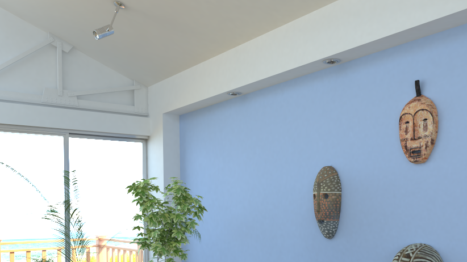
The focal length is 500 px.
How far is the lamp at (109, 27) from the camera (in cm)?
413.3
